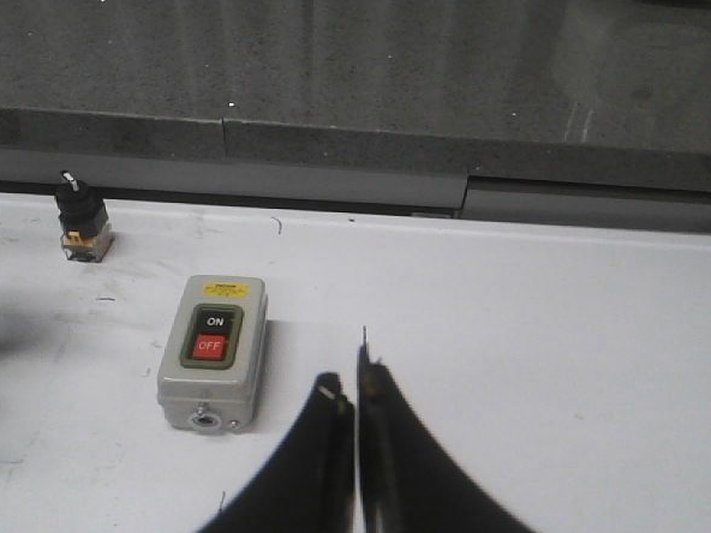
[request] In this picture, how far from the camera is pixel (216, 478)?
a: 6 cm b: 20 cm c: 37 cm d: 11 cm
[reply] c
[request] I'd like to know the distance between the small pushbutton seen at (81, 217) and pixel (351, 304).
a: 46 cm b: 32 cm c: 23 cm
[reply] c
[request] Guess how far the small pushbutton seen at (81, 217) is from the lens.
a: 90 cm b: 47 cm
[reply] b
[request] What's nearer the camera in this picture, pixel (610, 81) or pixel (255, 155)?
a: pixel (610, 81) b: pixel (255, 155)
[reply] b
